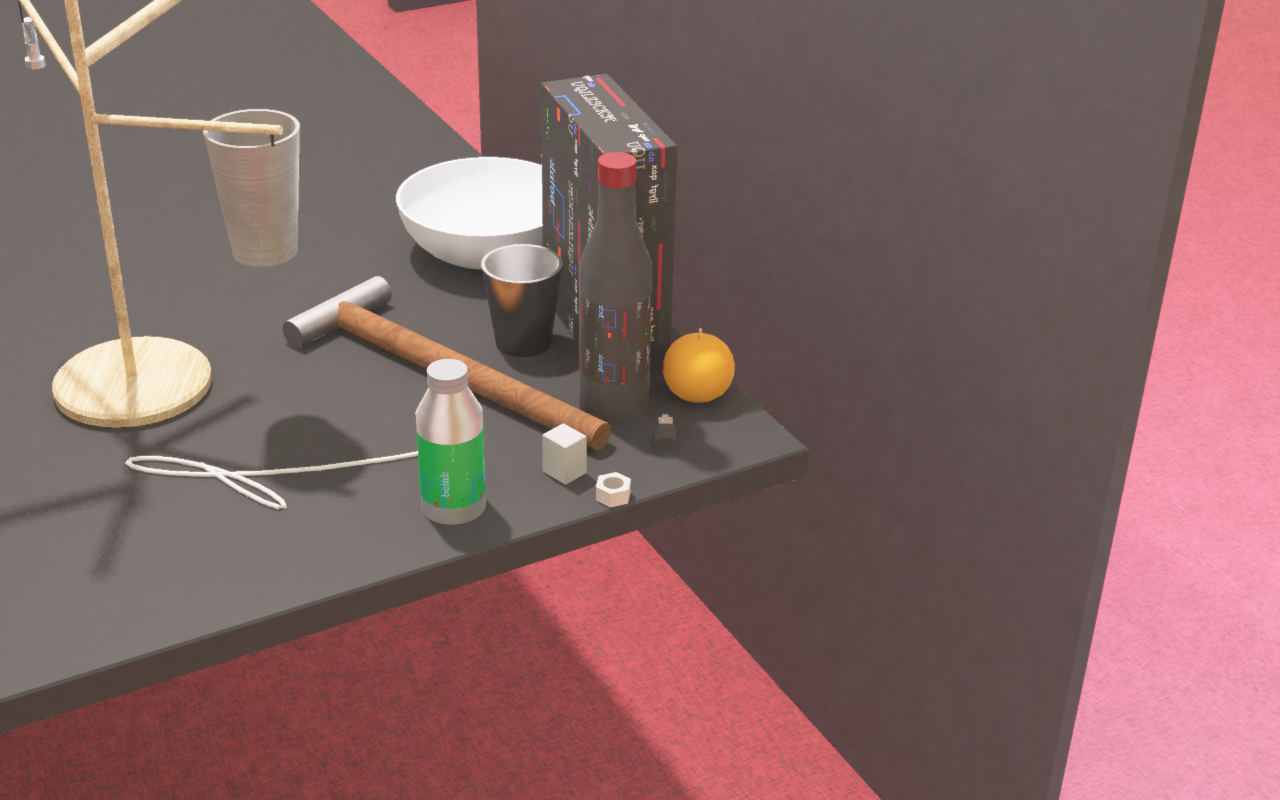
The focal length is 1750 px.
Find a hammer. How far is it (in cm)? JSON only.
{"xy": [425, 351], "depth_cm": 153.2}
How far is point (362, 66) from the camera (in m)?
2.134
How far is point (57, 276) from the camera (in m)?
1.678
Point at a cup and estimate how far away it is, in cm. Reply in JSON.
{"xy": [258, 186], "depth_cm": 135.5}
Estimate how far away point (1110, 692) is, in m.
2.408
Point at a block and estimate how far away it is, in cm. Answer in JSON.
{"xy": [564, 453], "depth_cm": 138.9}
